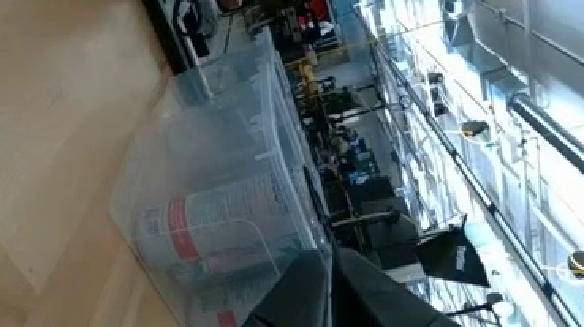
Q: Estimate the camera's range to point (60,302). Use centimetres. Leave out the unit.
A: 31
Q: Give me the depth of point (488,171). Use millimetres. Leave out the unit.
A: 5434
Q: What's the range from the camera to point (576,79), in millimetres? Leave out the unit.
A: 4180
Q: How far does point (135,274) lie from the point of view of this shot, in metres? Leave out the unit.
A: 0.42
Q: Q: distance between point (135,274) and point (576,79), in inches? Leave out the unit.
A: 177
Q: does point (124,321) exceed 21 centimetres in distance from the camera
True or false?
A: True.
